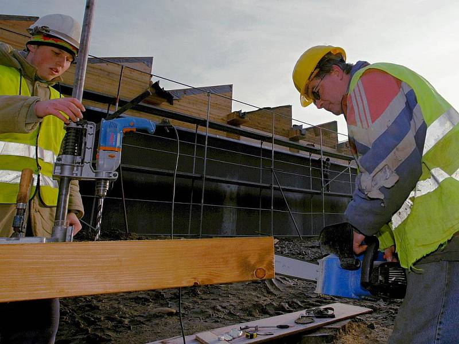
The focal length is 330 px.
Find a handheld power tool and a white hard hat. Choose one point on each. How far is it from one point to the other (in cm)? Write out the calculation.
Handheld power tool: at (347, 268), depth ≈ 140.8 cm
White hard hat: at (58, 28), depth ≈ 145.6 cm
Offset across the image ≈ 162.4 cm
Depth offset = 145.6 - 140.8 = 4.8 cm
Total distance = sqrt(offset across the image^2 + depth offset^2) = sqrt(162.4^2 + 4.8^2) = 162.5 cm
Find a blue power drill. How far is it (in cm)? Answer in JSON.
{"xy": [113, 153], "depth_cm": 127.6}
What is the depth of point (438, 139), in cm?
123.2
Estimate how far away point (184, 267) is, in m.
0.927
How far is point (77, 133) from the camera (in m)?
1.189
